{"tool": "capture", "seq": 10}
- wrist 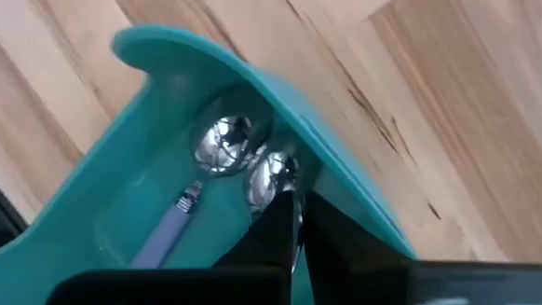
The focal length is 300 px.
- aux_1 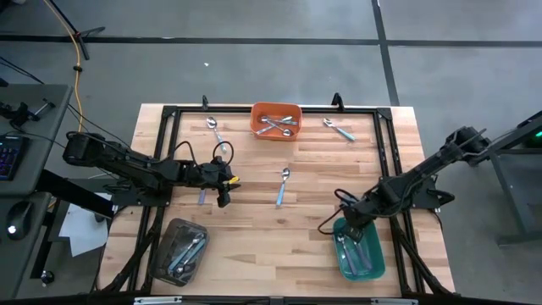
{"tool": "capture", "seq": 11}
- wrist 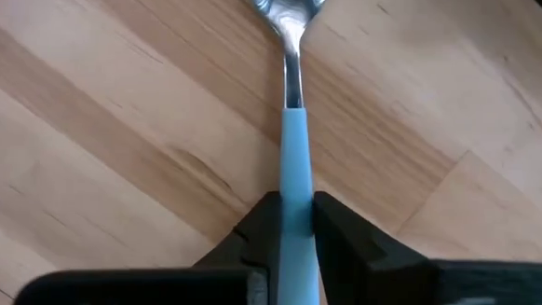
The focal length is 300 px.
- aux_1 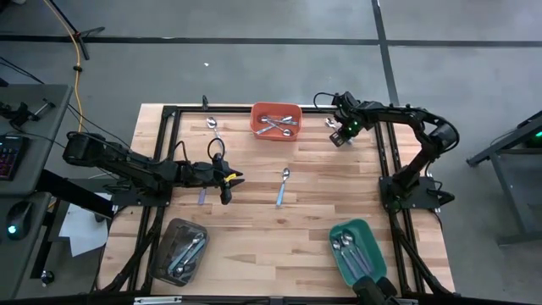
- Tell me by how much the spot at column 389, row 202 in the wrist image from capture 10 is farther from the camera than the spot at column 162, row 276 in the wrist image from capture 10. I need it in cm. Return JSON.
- {"answer_cm": 12.0}
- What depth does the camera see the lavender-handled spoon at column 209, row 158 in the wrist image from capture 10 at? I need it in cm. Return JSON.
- {"answer_cm": 16.0}
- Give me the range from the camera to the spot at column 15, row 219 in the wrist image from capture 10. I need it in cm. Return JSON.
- {"answer_cm": 24.4}
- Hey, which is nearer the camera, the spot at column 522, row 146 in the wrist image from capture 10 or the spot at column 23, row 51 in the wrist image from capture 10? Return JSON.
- {"answer": "spot at column 522, row 146 in the wrist image from capture 10"}
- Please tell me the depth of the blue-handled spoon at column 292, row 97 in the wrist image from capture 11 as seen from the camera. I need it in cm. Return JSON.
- {"answer_cm": 11.0}
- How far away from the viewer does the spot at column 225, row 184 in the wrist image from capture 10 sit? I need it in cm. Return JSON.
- {"answer_cm": 17.1}
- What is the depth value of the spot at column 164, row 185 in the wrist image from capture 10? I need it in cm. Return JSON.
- {"answer_cm": 18.1}
